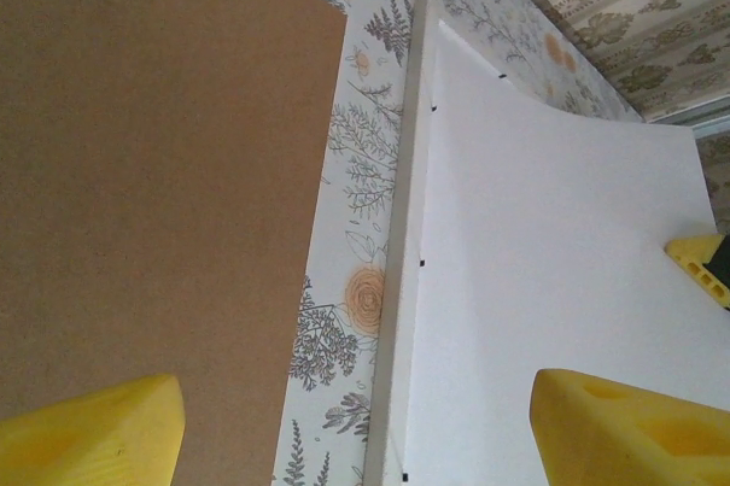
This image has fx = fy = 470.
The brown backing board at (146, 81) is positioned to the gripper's left.
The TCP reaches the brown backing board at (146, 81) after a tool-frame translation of 9.8 cm left, 3.5 cm up and 15.9 cm forward.
